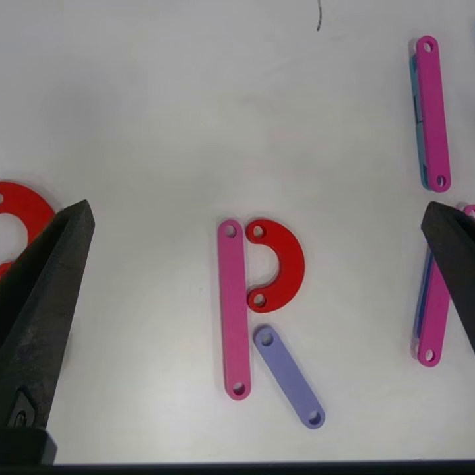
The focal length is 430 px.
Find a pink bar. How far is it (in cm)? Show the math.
Position in the image: (231, 236)
Edge pixels: (229, 219), (238, 399)
Apparent size = sqrt((238 - 229)**2 + (399 - 219)**2) = 180 px
Actual size ~ 13.1 cm
Depth = focal length * actual size / apparent size = 430 * 13.1 / 180 = 31.3 cm
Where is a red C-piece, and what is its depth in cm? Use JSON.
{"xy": [269, 295], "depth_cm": 31.6}
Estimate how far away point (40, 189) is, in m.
0.290
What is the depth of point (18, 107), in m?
0.291
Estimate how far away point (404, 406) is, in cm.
34.2
